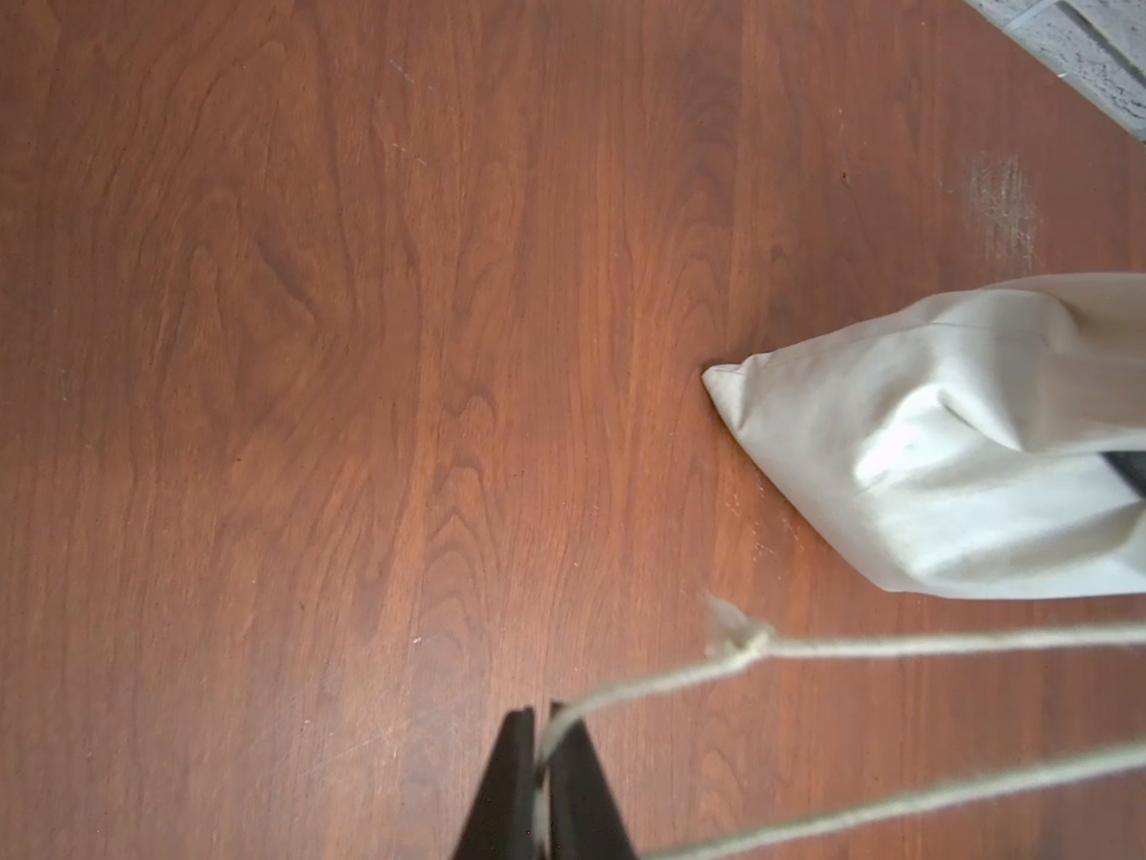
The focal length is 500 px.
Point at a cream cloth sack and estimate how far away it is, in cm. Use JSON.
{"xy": [931, 425], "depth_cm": 21.1}
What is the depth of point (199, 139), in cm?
20.5
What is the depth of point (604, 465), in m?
0.270
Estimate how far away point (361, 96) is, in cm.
23.1
